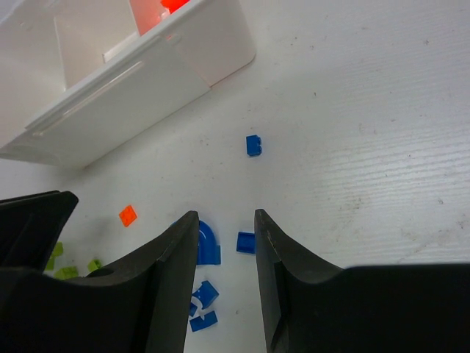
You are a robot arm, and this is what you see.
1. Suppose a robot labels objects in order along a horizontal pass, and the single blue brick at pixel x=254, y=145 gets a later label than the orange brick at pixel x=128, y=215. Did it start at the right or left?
Left
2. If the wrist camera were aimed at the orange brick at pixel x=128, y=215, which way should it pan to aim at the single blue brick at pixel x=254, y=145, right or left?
Right
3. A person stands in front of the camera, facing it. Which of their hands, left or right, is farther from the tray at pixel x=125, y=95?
Left
